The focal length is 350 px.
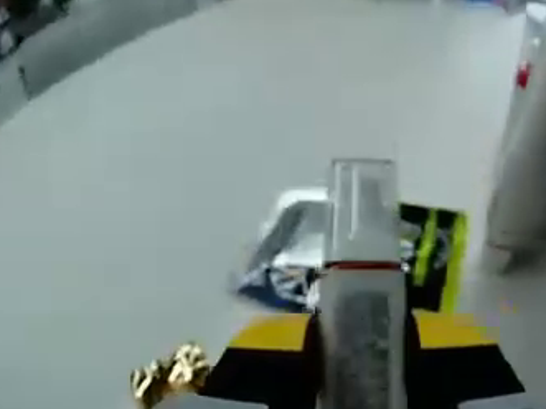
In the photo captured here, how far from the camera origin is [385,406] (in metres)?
0.091

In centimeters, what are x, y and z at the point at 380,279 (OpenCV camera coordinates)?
(3.4, 2.5, 10.8)

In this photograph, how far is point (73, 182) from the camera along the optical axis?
1.356 ft

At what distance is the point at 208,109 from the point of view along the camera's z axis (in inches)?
18.29

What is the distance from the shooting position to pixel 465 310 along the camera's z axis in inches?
7.81

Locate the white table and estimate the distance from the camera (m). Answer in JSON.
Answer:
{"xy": [150, 172], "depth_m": 0.386}

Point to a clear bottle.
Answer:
(362,292)

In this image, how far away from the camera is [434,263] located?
22.7 cm

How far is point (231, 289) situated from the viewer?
25.7 centimetres

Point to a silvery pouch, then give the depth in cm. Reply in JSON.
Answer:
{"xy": [282, 254], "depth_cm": 26.6}

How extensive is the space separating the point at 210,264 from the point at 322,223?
0.317 feet

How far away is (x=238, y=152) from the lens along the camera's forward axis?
1.237 feet

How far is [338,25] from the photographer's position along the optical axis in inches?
25.05

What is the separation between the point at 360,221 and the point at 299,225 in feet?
0.541

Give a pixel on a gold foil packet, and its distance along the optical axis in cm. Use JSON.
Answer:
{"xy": [169, 375], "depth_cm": 21.6}

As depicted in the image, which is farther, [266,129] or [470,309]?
[266,129]

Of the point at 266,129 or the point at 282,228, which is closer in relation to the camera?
the point at 282,228

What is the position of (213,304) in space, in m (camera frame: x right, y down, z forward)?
(-0.046, 0.073, 0.251)

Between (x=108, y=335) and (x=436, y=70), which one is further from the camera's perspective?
(x=436, y=70)

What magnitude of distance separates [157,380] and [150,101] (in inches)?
17.40

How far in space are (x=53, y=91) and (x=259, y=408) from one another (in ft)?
3.164
